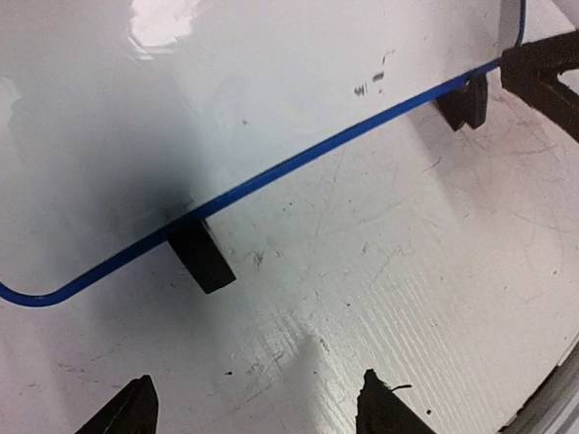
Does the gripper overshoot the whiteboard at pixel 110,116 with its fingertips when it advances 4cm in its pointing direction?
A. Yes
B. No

A. Yes

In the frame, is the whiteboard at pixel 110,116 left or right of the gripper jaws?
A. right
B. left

B. left

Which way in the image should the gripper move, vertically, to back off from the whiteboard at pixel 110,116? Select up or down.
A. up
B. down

B. down

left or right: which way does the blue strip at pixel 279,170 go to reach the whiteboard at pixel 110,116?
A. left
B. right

A. left

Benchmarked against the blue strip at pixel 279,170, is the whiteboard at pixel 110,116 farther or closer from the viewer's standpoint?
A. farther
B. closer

B. closer

